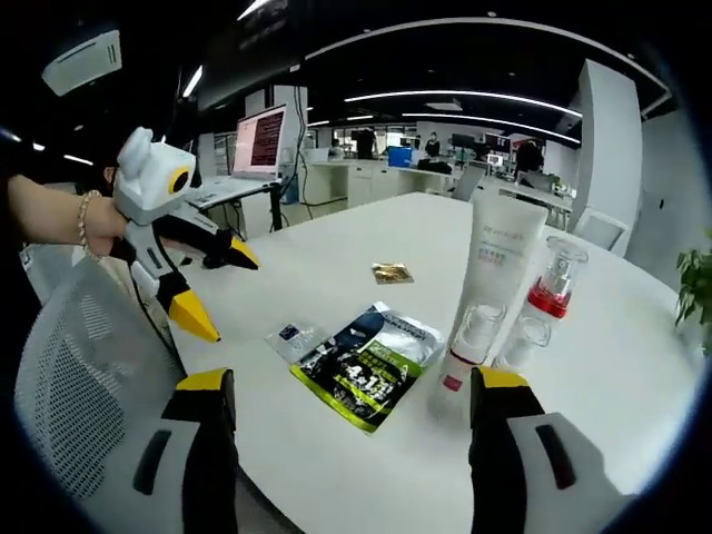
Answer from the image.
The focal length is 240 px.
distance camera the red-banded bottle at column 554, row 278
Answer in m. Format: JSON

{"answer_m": 0.125}

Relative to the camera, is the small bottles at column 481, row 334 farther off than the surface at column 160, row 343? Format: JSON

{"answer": false}

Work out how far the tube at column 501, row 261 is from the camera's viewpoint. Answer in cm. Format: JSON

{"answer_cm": 15.6}

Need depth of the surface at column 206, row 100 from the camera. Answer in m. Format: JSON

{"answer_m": 0.604}

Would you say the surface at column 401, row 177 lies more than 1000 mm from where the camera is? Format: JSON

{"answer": true}

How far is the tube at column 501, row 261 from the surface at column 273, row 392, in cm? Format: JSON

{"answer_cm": 24.4}

